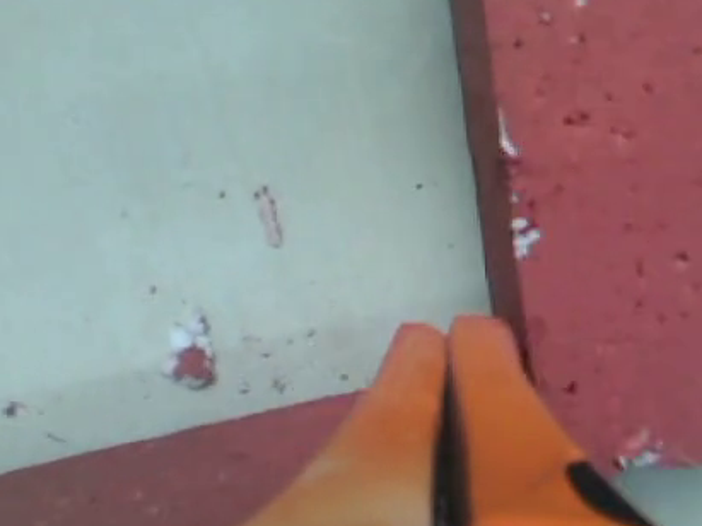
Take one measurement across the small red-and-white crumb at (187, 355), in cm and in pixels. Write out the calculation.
True size ≈ 1.3 cm
Edges: (184, 323), (191, 387)
Size in pixels = √((191 − 184)² + (387 − 323)²) = 64 px
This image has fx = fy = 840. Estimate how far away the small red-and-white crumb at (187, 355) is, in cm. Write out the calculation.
Depth = focal length × true size ÷ size in pixels = 840 × 1.3 ÷ 64 = 17.1 cm
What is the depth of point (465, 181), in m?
0.16
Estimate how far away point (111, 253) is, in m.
0.16
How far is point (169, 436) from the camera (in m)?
0.17
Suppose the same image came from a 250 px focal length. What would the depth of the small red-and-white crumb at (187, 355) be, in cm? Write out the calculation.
Depth = focal length × true size ÷ size in pixels = 250 × 1.3 ÷ 64 = 5.1 cm
